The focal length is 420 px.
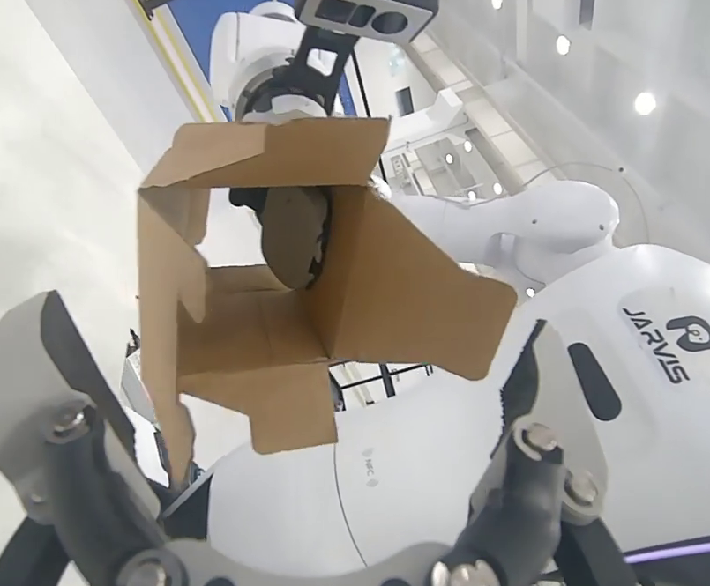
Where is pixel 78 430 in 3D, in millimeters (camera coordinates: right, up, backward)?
(-50, -25, -71)

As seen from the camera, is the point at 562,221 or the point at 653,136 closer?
the point at 562,221

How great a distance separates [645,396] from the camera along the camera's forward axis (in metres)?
0.32

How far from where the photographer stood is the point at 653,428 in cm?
31.0

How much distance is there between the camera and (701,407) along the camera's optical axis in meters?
0.30

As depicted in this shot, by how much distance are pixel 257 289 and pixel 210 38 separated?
312.8 cm

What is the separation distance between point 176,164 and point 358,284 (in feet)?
0.25

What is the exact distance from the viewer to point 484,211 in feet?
1.86

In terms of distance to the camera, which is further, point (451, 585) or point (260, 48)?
point (260, 48)

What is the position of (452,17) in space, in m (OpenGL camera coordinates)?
(1.355, 3.847, -5.983)

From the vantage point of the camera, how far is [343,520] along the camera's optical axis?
16.77 inches

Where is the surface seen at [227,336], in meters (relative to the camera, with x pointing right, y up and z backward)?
(-0.057, -0.020, -0.187)

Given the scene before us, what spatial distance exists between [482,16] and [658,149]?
2946 mm

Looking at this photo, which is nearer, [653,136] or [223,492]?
[223,492]

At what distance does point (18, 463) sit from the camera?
7.0 cm

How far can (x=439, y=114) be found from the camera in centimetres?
596.7

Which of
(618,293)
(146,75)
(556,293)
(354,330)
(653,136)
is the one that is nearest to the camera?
(354,330)

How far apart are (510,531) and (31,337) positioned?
0.326 ft

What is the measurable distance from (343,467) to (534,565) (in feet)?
1.38

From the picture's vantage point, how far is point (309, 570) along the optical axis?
42.5 cm

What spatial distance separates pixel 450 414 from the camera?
0.43 metres

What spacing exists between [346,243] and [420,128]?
249.99 inches

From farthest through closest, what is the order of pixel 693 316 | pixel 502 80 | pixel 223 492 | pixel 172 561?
1. pixel 502 80
2. pixel 223 492
3. pixel 693 316
4. pixel 172 561
